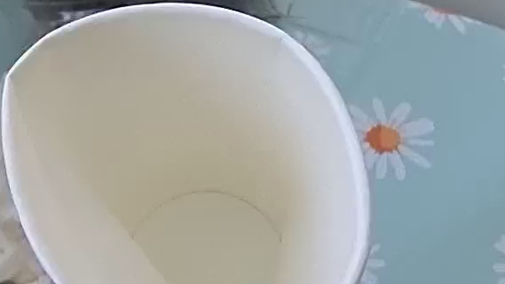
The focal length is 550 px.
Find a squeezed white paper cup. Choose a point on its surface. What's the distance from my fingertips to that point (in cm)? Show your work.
Where the fingertips would meet: at (208, 280), depth ≈ 12.9 cm
Squeezed white paper cup: at (184, 158), depth ≈ 11.2 cm
Forward = object depth − fingertip depth = 11.2 − 12.9 = -1.7 cm
Right of the fingertips ≈ -0.5 cm
Down from the fingertips ≈ -3.1 cm
Total distance = √(forward² + right² + down²) = √((-1.7)² + (-0.5)² + (-3.1)²) = 3.6 cm
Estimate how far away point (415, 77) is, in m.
0.364
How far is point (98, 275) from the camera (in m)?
0.098
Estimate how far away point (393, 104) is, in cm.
35.2
